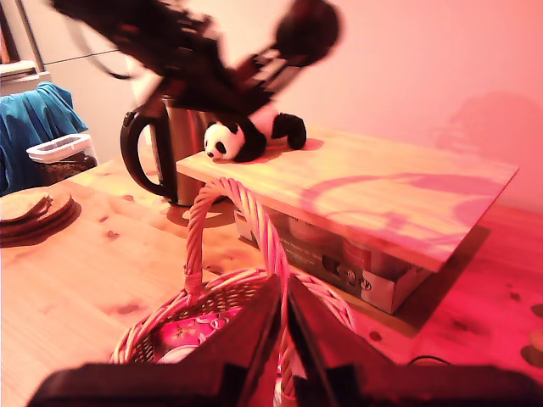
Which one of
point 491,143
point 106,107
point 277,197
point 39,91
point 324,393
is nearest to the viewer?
point 324,393

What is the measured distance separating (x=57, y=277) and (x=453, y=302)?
61.5cm

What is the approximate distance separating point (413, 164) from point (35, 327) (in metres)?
0.598

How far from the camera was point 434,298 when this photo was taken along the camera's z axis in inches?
21.28

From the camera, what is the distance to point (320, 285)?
397 mm

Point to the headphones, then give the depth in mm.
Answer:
(309, 26), 413 mm

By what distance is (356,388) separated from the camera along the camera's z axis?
0.054 meters

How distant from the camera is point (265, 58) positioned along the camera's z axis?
1.441 ft

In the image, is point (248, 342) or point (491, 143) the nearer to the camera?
point (248, 342)

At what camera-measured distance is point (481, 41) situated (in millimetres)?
664

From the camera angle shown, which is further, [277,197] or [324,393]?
[277,197]

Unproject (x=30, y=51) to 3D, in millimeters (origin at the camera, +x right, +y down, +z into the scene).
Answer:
(-1331, -825, 2089)

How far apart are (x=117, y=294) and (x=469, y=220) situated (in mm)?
504

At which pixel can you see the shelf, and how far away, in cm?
(382, 195), 51.6 cm

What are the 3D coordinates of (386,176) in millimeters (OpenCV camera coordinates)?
(161, -39, 564)

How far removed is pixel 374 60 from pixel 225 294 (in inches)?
23.10

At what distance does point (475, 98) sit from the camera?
0.706 metres

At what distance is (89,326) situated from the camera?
540 millimetres

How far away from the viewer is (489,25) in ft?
2.125
